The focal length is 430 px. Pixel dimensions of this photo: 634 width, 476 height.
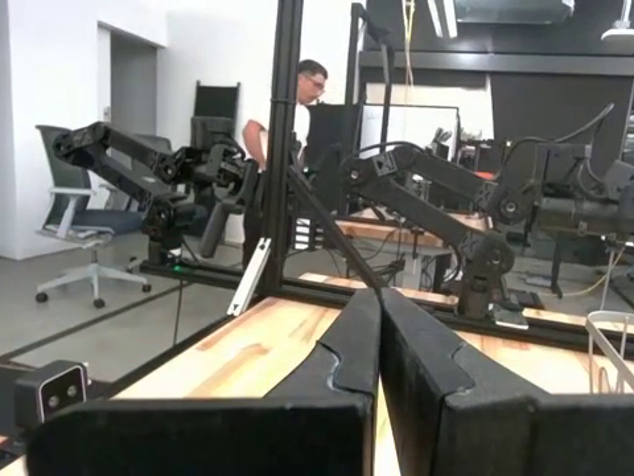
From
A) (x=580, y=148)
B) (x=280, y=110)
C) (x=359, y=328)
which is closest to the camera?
(x=359, y=328)

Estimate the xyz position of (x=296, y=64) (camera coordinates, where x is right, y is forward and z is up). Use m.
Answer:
(-0.033, 0.711, 0.287)

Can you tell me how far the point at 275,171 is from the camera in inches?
29.95

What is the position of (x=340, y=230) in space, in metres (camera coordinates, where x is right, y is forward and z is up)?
(0.042, 0.751, 0.013)

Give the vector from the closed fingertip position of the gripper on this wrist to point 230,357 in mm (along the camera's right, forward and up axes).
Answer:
(-128, 450, -134)

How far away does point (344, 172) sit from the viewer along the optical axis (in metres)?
0.713

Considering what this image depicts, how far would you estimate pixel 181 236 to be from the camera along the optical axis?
86.2cm

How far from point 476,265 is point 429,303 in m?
0.137

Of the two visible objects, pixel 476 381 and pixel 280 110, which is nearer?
pixel 476 381

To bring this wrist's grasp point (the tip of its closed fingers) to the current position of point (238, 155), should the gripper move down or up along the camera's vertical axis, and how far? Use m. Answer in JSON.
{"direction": "up", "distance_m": 0.169}

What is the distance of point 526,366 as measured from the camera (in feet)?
1.889

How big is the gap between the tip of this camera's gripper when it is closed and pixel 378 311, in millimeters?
19

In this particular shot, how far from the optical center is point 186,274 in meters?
0.853

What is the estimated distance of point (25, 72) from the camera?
3439mm

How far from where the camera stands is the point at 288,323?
687 millimetres

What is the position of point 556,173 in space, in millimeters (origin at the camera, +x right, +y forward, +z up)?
(357, 612, 95)

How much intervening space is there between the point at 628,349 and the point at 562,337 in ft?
0.337

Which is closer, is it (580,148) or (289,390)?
(289,390)

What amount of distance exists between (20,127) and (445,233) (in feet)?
12.478

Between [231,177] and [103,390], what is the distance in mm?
427

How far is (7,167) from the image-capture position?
11.335ft

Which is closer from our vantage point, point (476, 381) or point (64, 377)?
point (476, 381)

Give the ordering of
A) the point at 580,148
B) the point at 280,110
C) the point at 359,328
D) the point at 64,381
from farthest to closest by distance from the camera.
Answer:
the point at 280,110
the point at 580,148
the point at 64,381
the point at 359,328

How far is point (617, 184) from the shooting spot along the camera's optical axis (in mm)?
590

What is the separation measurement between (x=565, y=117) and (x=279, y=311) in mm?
3717

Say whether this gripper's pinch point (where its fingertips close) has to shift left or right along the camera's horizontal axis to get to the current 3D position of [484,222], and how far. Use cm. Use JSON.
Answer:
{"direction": "right", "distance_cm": 26.1}

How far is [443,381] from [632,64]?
14.455 ft
